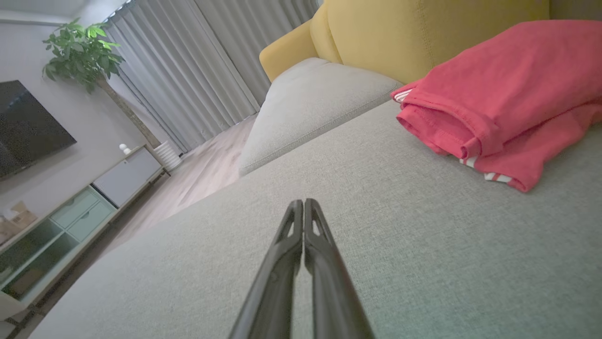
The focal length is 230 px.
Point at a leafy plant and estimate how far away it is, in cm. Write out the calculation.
Position in the image: (82, 52)
Opposite edges: (49, 78), (105, 39)
Apparent size = sqrt((105 - 49)^2 + (78 - 39)^2) = 68 px
Physical size ≈ 74.1 cm
Depth = focal length * physical size / apparent size = 230 * 74.1 / 68 = 250.6 cm
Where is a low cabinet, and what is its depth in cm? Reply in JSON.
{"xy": [70, 212], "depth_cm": 175.7}
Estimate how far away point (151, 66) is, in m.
3.223
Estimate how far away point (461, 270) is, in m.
0.148
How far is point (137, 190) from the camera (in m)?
2.398
